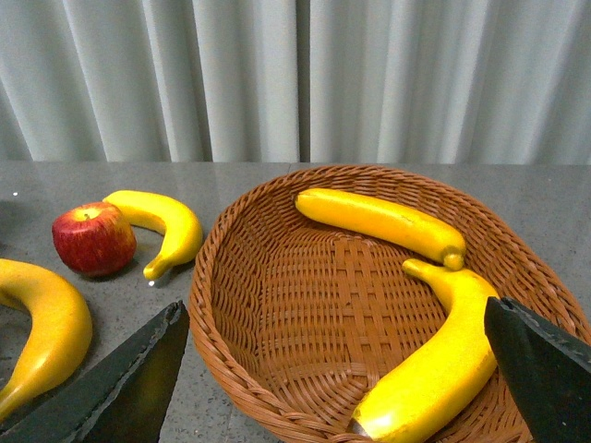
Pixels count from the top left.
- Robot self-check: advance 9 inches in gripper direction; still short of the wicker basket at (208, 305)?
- No.
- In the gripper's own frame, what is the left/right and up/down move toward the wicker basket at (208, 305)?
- Left by 2.6 inches; down by 3.8 inches.
